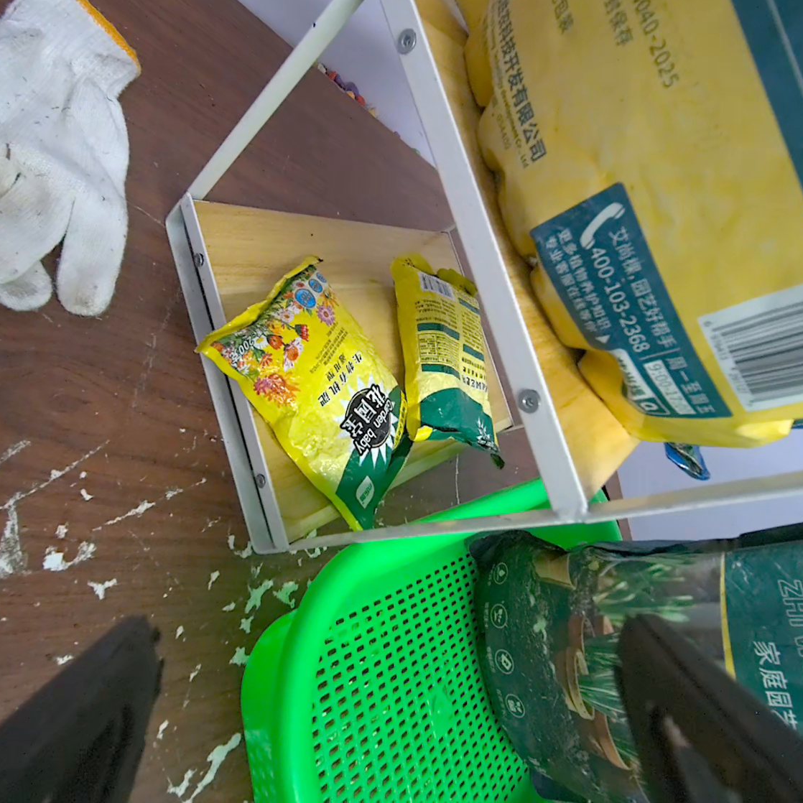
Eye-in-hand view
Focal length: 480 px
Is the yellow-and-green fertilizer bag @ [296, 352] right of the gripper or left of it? For the yellow-and-green fertilizer bag @ [296, 352], it's left.
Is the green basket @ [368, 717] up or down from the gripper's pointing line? To aim directly at the green basket @ [368, 717], the end effector must shift, in its own frame, down.
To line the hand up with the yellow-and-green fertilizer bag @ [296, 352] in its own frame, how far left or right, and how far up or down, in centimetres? You'd move 4.8 centimetres to the left and 3.0 centimetres down.
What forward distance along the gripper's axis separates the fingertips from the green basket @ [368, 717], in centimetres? Roughly 11.4 centimetres.
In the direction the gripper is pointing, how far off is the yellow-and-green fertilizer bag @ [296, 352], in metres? Close to 0.188 metres.
